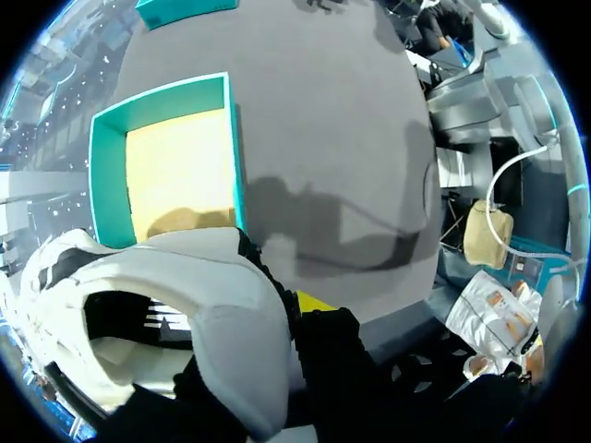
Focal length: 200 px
Give the depth of the spot at [319, 284] relative to the camera. Roughly is fine.
Answer:
19 inches
How far would I have to move to get from the spot at [150, 182] to the spot at [362, 236] in a straight line? Roughly is fine.
Answer:
21 inches
From the camera's point of view, is the spot at [267, 204] more than 40 inches away? (Y/N)
Answer:
N
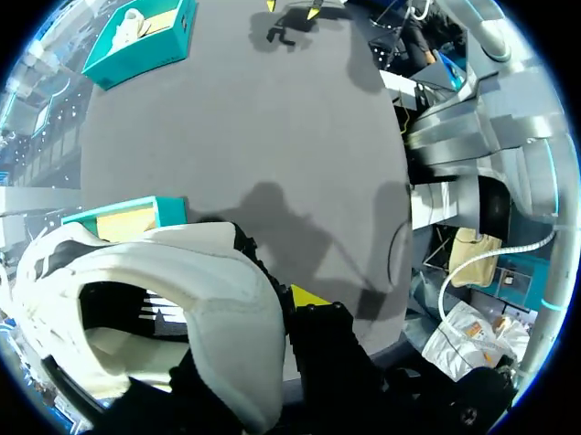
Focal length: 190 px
Give the depth of the spot at [263, 79] relative to the camera. Roughly is fine.
Answer:
16 inches
How far would I have to move to get from the spot at [279, 60] to the spot at [207, 215] in a straight line? Roughly is fine.
Answer:
18 inches
From the camera's point of view, is the spot at [325, 228] more than 44 inches away? (Y/N)
Answer:
N
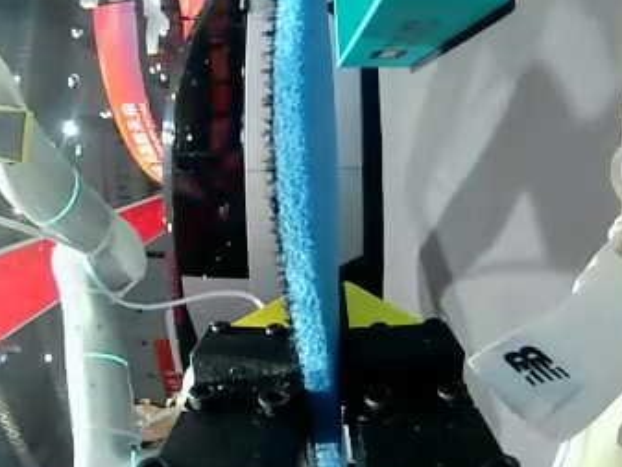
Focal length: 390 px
Give the depth of the insole near [301, 91] relative to the camera. Roughly is fine.
Answer:
2 inches
How far would I have to move to get from the spot at [449, 312] to the insole near [301, 91] in a straight line? Roughly is fine.
Answer:
23 inches
From the camera's point of view, is the spot at [453, 124] more than 40 inches away? (Y/N)
Answer:
N
